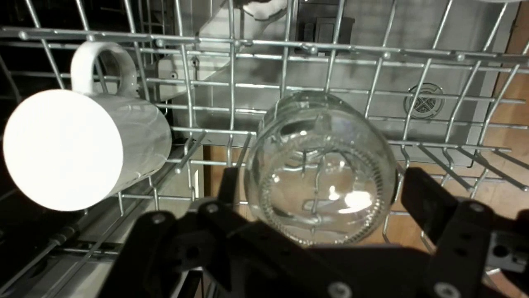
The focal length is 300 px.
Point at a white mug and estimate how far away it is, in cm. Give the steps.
Pixel: (62, 149)
Endpoints: (54, 89), (115, 194)
Apparent size = sqrt((115 - 54)^2 + (194 - 89)^2) = 121 px
Actual size: about 7.8 cm
Distance from the camera = focal length * actual size / apparent size = 300 * 7.8 / 121 = 19.3 cm
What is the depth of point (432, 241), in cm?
13.3
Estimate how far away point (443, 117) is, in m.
0.29
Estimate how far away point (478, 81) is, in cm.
27.6
